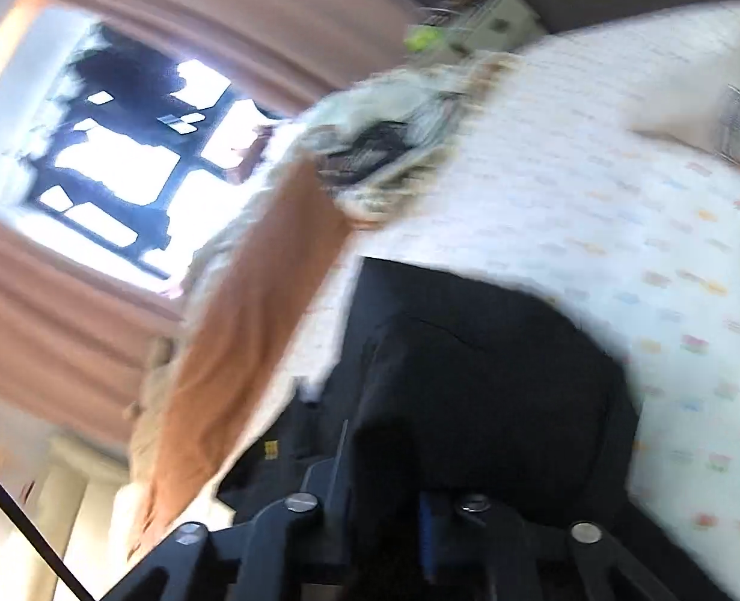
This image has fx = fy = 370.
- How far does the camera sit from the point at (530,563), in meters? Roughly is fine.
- 0.05 meters.
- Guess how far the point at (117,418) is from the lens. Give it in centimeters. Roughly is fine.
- 156 centimeters.
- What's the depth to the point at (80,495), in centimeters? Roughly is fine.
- 119 centimeters.
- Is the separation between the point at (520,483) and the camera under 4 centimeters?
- No.
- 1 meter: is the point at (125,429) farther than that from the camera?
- Yes.
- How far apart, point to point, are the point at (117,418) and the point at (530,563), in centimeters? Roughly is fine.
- 208 centimeters.
